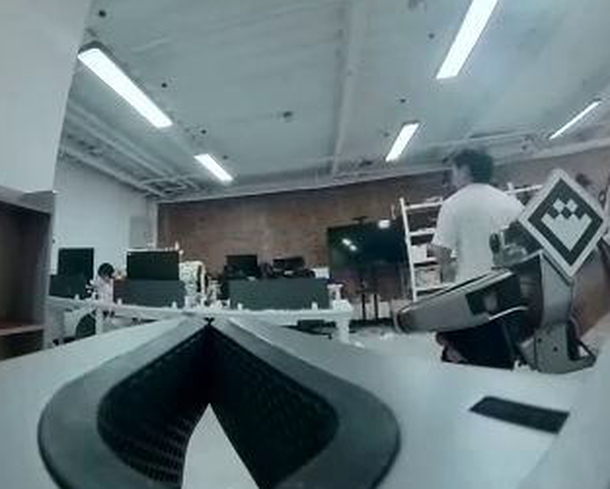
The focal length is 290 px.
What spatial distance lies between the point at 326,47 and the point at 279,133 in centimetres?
174.5

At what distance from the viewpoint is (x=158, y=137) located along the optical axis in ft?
11.242

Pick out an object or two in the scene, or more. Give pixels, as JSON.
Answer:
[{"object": "ceiling strip lights", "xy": [472, 18]}]

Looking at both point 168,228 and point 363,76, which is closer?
point 363,76

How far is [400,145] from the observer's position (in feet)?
13.249

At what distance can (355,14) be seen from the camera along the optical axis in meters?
1.699

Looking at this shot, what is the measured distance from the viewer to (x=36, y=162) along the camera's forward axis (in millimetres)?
565

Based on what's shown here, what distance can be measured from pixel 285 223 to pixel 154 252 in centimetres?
284.4

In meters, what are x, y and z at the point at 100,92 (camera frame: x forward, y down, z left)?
(2.179, -1.498, 2.005)

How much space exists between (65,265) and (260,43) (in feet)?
10.843

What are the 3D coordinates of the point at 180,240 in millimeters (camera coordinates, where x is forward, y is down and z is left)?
(5104, -7, 2246)

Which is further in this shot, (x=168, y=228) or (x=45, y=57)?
(x=168, y=228)

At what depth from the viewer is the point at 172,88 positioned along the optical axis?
2456 mm

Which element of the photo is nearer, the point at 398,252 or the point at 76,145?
the point at 76,145

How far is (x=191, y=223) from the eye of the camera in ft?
16.834

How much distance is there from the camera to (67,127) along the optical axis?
2.692 m

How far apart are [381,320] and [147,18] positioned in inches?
211.62

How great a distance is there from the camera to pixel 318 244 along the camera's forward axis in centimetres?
526.8
